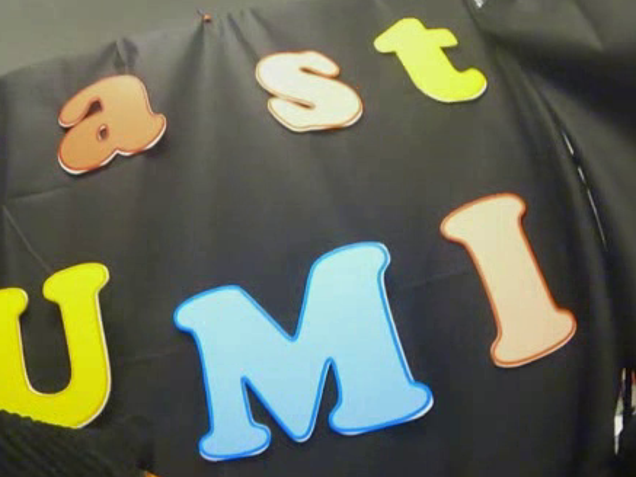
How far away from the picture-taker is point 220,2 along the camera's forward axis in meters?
2.289

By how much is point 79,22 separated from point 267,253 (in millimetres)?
2274

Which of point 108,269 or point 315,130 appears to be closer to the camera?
point 108,269

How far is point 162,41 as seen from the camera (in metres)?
1.023

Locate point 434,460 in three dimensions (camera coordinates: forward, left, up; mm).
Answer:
(590, -197, -337)

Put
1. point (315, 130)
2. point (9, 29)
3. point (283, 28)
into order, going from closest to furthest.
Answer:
point (315, 130) < point (283, 28) < point (9, 29)

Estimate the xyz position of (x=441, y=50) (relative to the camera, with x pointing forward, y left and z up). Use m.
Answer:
(0.963, -0.322, 0.468)

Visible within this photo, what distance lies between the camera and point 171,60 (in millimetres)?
980

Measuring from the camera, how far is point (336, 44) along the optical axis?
3.201 ft

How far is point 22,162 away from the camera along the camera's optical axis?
2.673 feet

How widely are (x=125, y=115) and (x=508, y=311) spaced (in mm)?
826

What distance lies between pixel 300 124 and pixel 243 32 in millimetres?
364

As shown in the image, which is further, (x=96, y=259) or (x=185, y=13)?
(x=185, y=13)

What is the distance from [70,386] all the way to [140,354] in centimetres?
12.7

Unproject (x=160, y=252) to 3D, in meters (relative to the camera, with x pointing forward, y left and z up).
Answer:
(0.739, 0.258, -0.025)

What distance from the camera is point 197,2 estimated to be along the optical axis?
224.7cm

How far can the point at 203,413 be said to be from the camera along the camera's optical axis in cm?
61.9

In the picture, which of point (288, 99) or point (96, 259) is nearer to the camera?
point (96, 259)

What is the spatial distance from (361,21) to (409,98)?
306 mm

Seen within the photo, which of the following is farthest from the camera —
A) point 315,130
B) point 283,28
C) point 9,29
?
point 9,29

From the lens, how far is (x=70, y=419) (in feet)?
1.911

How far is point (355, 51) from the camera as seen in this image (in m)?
0.961

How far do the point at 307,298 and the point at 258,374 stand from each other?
5.74 inches
